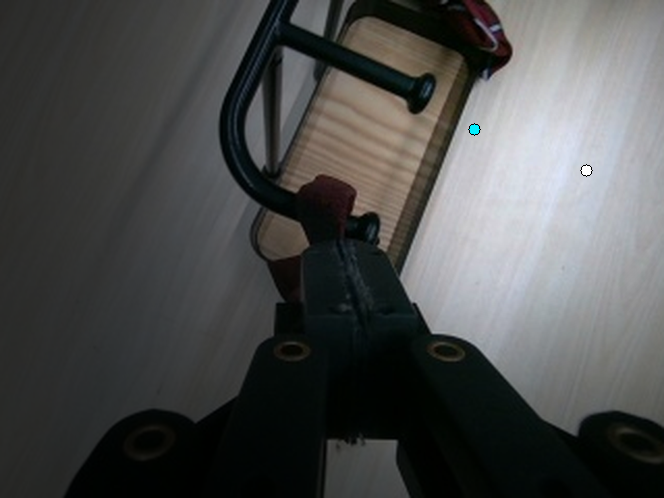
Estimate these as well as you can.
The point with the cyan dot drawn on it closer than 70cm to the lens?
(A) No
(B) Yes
B

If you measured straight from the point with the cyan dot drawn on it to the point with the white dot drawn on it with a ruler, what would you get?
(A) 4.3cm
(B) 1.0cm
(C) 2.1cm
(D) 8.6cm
D

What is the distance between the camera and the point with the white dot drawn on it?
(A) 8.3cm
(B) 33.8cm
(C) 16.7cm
B

